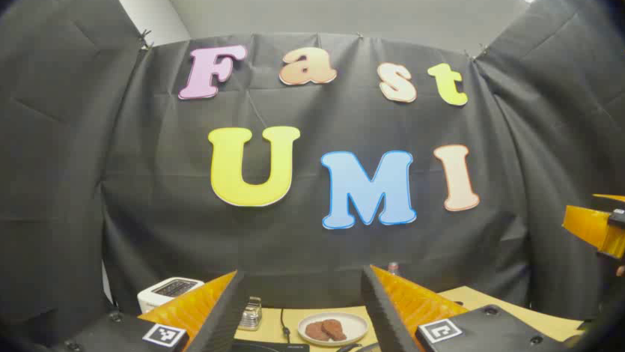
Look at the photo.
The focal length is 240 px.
the plate at (334, 328) z distance from camera - 577mm
point (141, 165) z-depth - 792mm
Euclidean point (494, 144)–point (293, 18) - 2286mm
